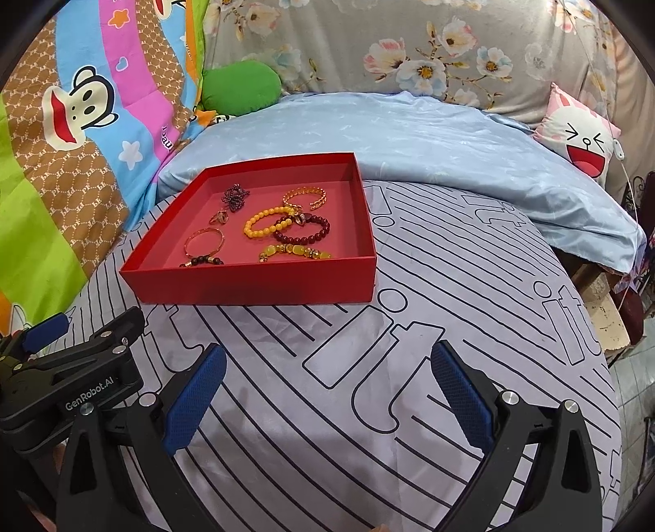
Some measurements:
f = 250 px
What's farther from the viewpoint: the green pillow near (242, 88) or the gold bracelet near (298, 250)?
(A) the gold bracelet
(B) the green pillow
B
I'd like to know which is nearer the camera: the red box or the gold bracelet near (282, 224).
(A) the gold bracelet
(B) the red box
B
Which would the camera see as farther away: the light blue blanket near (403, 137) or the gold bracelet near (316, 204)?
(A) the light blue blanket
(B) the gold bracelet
A
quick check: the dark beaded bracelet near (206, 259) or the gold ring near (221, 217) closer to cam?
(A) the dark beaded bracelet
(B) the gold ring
A
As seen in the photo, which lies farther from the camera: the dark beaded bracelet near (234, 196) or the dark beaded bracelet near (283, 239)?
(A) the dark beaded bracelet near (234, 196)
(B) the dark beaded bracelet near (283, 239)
A
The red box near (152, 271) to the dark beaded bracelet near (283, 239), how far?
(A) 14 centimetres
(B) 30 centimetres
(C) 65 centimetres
A
